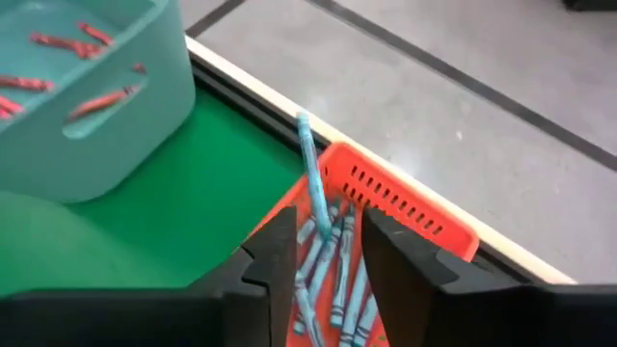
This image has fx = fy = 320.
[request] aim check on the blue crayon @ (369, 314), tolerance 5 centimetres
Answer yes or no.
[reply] No
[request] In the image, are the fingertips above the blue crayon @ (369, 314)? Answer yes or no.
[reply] Yes
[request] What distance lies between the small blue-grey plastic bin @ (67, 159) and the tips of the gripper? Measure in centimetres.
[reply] 18.1 centimetres
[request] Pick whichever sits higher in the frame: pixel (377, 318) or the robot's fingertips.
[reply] The robot's fingertips
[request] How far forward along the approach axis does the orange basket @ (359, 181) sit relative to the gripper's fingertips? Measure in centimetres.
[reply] 12.1 centimetres
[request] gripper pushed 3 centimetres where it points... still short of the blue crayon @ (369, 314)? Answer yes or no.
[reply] Yes
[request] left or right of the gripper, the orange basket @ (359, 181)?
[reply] Right
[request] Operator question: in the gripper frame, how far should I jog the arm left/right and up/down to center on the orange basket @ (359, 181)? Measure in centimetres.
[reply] Right: 2.9 centimetres, then down: 3.3 centimetres
